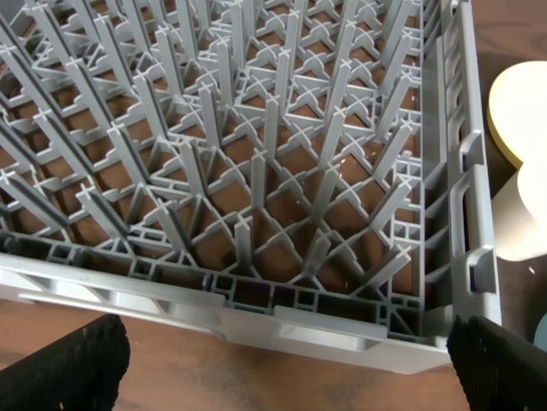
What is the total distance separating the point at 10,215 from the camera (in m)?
0.325

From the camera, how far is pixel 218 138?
34.4cm

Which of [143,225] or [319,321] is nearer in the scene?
[319,321]

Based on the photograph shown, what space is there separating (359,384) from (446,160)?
0.198m

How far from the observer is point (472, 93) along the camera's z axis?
0.959 ft

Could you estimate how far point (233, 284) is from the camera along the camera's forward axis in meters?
0.296

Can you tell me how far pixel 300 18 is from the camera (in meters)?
0.344

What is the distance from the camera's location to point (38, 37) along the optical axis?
40.8cm

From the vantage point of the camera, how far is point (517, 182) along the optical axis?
27.1 cm

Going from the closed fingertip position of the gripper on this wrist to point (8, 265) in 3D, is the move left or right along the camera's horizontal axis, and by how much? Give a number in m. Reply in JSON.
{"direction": "left", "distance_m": 0.151}

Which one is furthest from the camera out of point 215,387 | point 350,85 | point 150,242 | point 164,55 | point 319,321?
point 350,85

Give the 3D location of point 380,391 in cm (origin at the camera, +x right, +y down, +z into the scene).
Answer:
(8.3, 14.4, 28.2)

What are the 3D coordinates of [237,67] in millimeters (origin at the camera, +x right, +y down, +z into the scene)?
(-38, -147, 398)

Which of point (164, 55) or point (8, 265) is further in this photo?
point (164, 55)

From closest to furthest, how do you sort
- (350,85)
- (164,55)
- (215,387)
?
(215,387)
(164,55)
(350,85)

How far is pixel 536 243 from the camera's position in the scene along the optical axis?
0.283 m

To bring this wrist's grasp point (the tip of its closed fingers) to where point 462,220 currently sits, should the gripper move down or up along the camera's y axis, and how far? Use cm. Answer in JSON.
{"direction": "up", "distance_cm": 2.2}

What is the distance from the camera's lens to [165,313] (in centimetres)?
25.1

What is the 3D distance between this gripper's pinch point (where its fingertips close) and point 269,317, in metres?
0.116

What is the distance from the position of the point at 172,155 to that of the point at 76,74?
0.331ft

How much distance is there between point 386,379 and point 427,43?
355mm

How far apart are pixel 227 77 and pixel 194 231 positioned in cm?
14.5

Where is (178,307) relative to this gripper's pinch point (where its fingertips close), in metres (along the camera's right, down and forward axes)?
(-0.061, 0.028, 0.133)

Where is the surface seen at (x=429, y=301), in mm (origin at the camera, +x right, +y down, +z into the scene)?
(125, 77, 291)

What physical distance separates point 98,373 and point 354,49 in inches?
16.95

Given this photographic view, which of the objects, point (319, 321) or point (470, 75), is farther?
point (470, 75)

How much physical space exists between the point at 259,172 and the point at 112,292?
128mm
